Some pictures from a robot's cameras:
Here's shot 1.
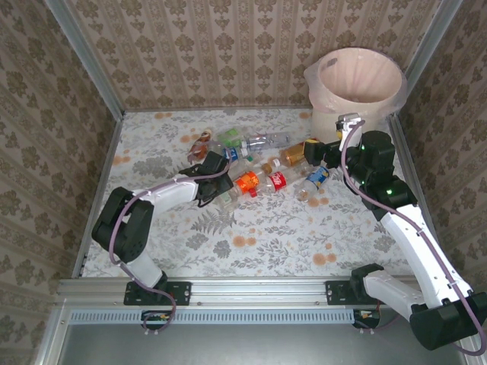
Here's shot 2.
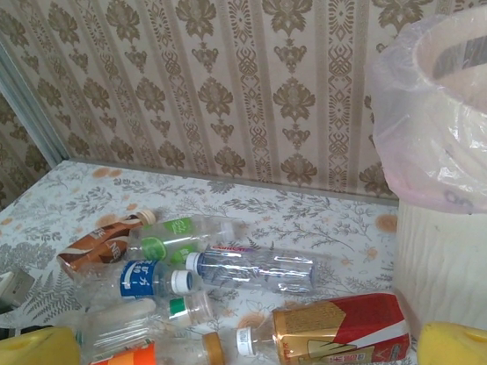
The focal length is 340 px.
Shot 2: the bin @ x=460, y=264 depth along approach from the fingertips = 15.2 centimetres.
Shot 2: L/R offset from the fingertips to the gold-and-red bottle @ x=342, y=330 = 10.3 centimetres to the right.
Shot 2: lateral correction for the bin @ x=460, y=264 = Right.
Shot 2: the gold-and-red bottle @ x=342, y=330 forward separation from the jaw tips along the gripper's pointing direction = 19.8 centimetres.
